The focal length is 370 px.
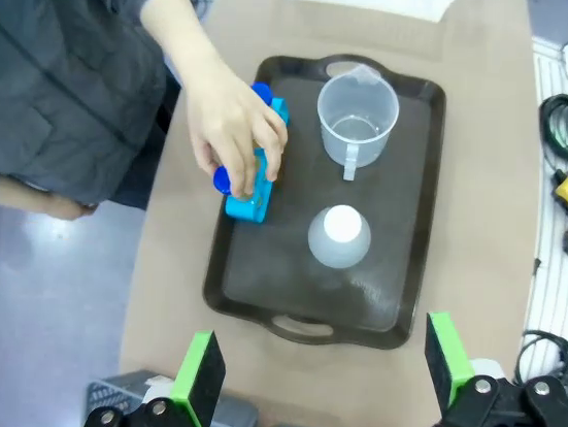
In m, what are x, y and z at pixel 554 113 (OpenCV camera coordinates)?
(0.556, -0.212, 0.613)

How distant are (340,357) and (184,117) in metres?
0.439

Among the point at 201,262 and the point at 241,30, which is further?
the point at 241,30

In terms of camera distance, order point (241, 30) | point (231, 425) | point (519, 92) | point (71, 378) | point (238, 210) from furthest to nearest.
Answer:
1. point (71, 378)
2. point (241, 30)
3. point (519, 92)
4. point (238, 210)
5. point (231, 425)

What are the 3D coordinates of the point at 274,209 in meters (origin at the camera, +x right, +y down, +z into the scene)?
(-0.013, -0.005, 0.531)

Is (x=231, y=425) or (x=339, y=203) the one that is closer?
(x=231, y=425)

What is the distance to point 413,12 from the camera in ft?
1.803

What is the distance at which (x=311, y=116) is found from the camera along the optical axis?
549 millimetres

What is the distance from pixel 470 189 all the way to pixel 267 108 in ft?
1.050

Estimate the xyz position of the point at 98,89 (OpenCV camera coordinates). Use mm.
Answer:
(-287, -195, 511)

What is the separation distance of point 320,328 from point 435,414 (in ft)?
0.711

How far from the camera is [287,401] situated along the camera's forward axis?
48.4 cm

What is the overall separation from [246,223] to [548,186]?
1.932ft

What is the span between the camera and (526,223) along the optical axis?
48.4cm

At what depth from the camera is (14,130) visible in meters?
0.416

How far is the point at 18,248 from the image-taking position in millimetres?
1623

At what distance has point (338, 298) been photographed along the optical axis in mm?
499

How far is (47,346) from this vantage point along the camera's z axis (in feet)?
4.921

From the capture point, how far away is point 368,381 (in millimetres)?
476

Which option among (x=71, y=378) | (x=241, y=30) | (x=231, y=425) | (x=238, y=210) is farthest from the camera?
(x=71, y=378)

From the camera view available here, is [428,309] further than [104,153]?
No

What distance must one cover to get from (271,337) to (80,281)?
1387 mm

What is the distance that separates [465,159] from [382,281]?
22.1 cm
